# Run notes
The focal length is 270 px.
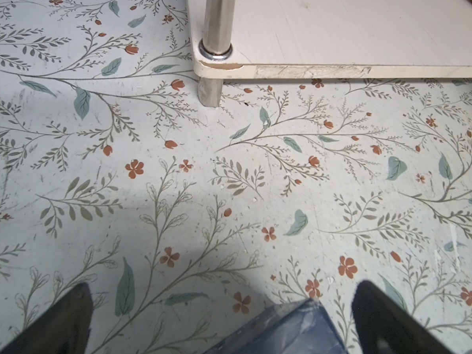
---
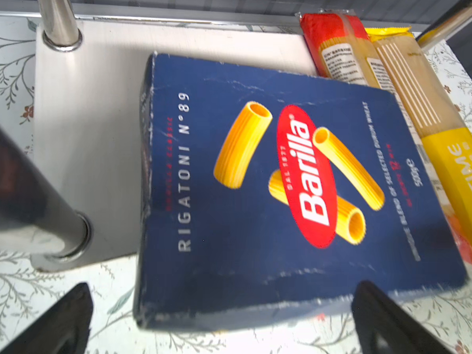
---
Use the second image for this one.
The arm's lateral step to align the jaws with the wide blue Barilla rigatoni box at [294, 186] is 4 centimeters right.
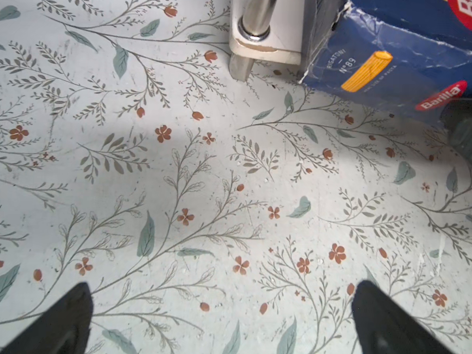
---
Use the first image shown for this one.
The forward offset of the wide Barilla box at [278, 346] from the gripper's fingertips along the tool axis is 1 centimeter.
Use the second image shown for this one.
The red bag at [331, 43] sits 29 centimeters from the gripper's fingertips.
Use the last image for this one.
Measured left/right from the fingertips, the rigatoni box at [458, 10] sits 17 centimeters right.
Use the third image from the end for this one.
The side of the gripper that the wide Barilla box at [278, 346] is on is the right.
